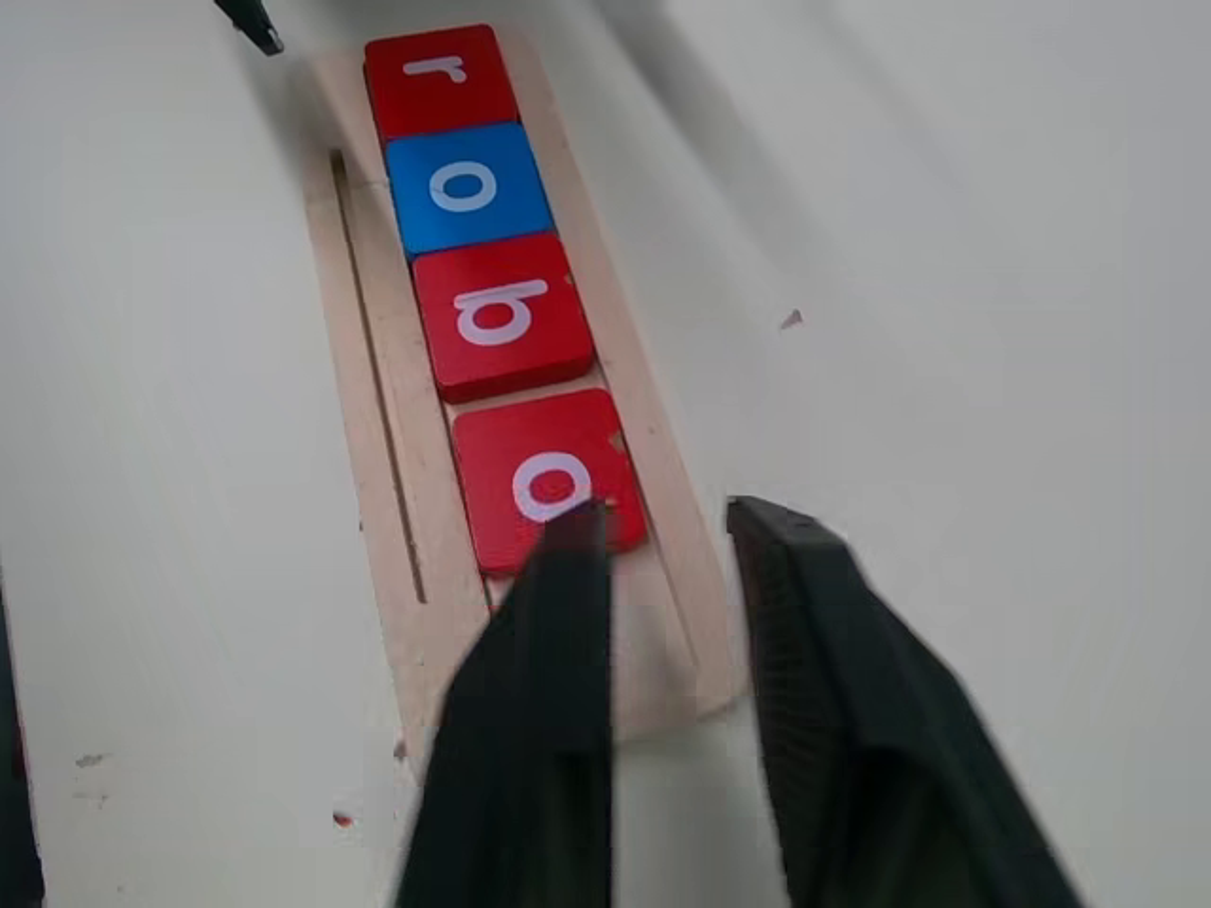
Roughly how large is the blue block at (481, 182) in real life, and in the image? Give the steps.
Actual span ~ 2.9 cm
Edge pixels: (395, 199), (538, 172)
Apparent span = sqrt((538 - 395)**2 + (199 - 172)**2) = 146 px
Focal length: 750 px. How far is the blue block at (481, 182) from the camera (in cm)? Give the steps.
Depth = focal length * actual span / apparent span = 750 * 2.9 / 146 = 14.9 cm
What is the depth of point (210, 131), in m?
0.160
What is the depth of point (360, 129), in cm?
15.5
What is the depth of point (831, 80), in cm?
17.7
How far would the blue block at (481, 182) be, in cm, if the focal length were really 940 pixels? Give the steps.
Depth = focal length * actual span / apparent span = 940 * 2.9 / 146 = 18.7 cm
